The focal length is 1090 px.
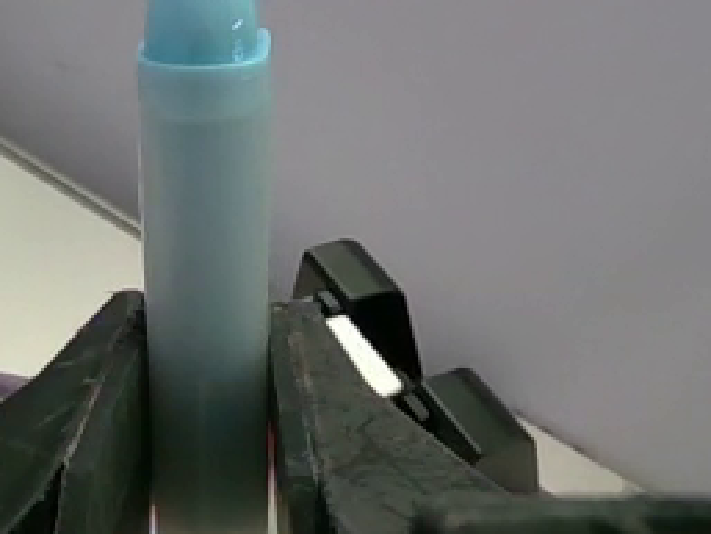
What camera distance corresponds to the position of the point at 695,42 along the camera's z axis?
788mm

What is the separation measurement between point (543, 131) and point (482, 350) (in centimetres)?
20.0

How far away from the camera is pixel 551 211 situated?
870 mm

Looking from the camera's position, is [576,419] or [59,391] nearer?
[59,391]

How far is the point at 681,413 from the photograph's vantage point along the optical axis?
90.9 centimetres

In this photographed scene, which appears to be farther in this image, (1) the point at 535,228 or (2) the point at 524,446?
(1) the point at 535,228

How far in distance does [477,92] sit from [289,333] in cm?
74.2

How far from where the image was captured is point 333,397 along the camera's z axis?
0.10 metres

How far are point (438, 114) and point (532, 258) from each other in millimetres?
139

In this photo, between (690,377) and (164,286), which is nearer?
(164,286)

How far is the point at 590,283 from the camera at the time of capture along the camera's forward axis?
2.905ft

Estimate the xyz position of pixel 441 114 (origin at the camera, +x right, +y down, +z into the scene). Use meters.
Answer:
(0.067, -0.121, 0.863)

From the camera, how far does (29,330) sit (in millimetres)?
753

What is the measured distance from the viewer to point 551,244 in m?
0.88

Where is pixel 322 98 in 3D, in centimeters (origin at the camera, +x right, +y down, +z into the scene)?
(-2.8, -13.9, 88.5)

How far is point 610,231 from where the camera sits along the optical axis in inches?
33.99

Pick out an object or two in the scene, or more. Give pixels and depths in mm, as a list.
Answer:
- uncapped blue highlighter (200,211): 119 mm
